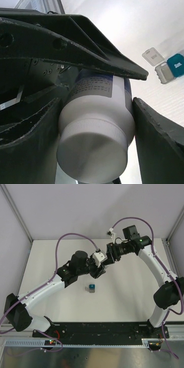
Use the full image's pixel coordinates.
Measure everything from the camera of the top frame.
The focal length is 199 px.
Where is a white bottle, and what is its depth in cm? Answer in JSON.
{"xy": [94, 129], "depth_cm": 10.0}
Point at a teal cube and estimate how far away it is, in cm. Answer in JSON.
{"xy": [178, 65], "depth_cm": 36.2}
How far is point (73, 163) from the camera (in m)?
0.106
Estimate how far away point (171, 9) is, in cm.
40.0
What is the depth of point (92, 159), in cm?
10.4
